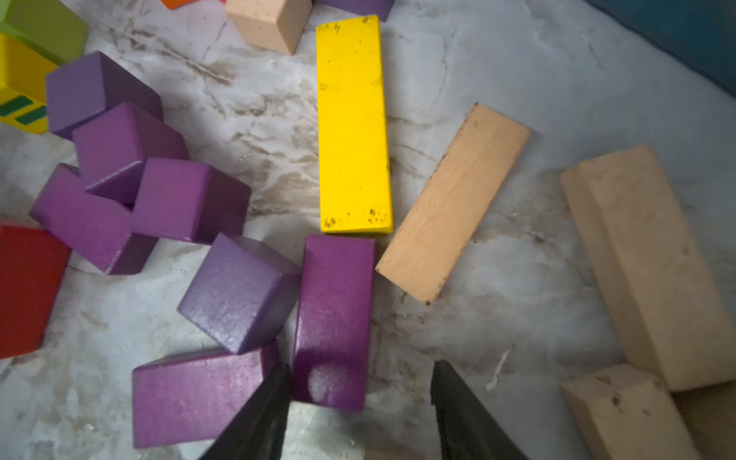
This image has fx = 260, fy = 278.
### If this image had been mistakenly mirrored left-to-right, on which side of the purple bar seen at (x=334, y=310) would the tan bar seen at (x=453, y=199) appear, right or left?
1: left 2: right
1

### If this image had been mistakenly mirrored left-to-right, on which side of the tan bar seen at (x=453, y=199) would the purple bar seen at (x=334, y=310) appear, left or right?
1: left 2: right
2

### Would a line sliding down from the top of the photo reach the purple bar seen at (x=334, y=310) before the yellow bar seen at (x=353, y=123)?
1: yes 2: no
2

